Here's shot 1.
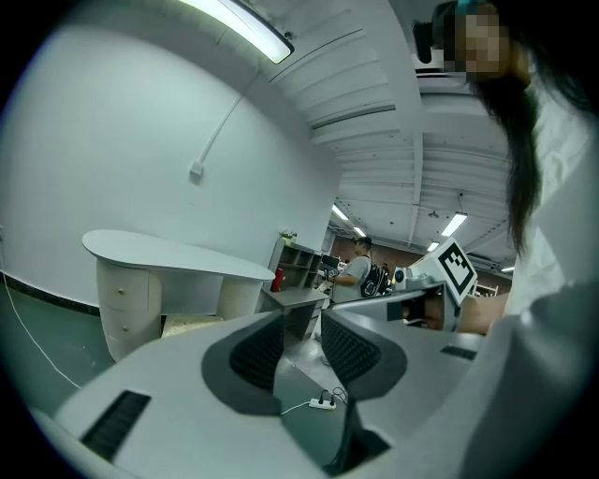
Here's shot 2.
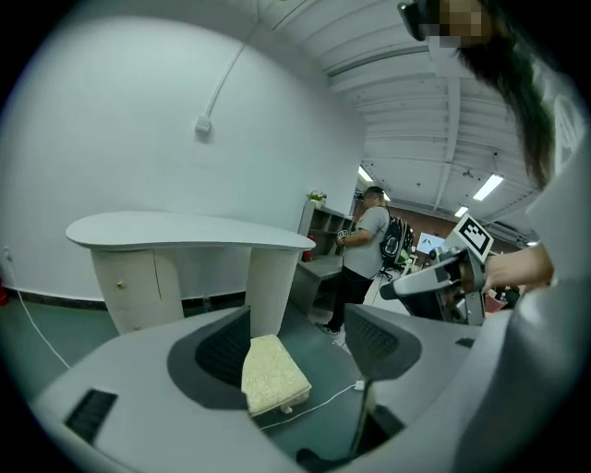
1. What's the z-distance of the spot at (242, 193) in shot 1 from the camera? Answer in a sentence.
From the lens, the spot at (242, 193) in shot 1 is about 117.0 cm away.
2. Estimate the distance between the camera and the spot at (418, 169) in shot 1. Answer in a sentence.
Measured from the camera, the spot at (418, 169) in shot 1 is 136.7 cm away.
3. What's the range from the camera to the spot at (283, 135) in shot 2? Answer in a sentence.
The image puts the spot at (283, 135) in shot 2 at a depth of 101.4 cm.
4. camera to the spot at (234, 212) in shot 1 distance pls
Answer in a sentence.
The z-distance from the camera to the spot at (234, 212) in shot 1 is 115.4 cm.
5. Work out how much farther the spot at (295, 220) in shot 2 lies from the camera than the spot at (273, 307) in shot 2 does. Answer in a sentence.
The additional distance from the camera to the spot at (295, 220) in shot 2, beyond the spot at (273, 307) in shot 2, is 56.4 cm.
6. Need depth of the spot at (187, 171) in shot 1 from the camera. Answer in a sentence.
Along the camera's viewing axis, the spot at (187, 171) in shot 1 is 80.9 cm out.
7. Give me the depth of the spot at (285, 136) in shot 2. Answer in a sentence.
The camera's distance to the spot at (285, 136) in shot 2 comes out to 103.3 cm.
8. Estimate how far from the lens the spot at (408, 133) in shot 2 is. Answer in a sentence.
Measured from the camera, the spot at (408, 133) in shot 2 is 147.5 cm away.
